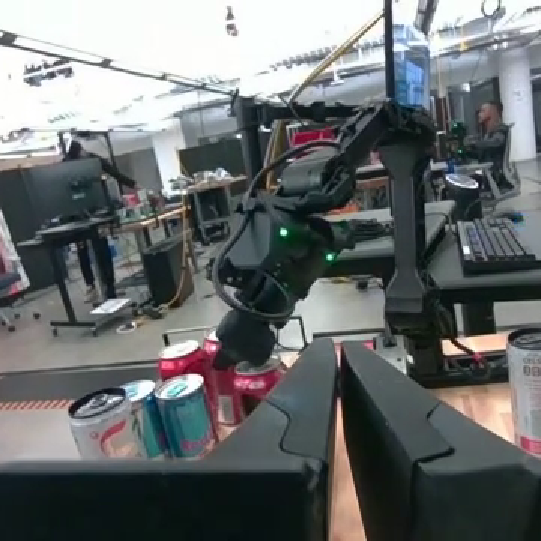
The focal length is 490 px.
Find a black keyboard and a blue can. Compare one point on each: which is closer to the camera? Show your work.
Black keyboard: pixel (493, 250), depth ≈ 109.3 cm
Blue can: pixel (184, 397), depth ≈ 48.8 cm
Compare the depths: 48.8 < 109.3
Closer to the camera: blue can
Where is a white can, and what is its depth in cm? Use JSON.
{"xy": [534, 347], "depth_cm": 50.3}
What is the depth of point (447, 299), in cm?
103.3
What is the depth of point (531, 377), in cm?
50.1
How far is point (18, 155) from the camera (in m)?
5.25
